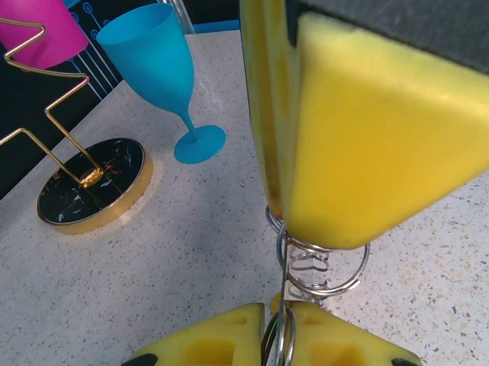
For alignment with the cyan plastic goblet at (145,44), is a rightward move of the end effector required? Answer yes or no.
no
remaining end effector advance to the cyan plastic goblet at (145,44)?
approx. 26.7 cm
